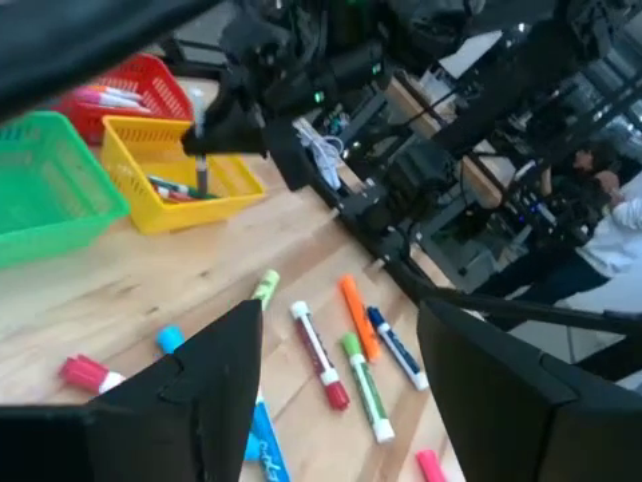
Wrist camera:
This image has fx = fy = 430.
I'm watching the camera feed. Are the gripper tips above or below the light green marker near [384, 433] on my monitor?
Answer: In the frame, the gripper tips are above the light green marker near [384, 433].
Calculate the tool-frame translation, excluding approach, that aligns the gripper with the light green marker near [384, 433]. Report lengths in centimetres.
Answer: The sideways and vertical offset from the gripper's axis to the light green marker near [384, 433] is 7 cm right and 27 cm down.
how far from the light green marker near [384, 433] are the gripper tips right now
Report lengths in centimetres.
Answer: About 38 cm from the light green marker near [384, 433].
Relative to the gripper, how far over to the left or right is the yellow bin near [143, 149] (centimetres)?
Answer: My estimate is 18 cm left.
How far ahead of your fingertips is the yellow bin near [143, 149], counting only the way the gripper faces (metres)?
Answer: Still 0.37 m.
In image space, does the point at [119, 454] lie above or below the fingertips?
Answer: The point at [119, 454] appears below the fingertips in the picture.
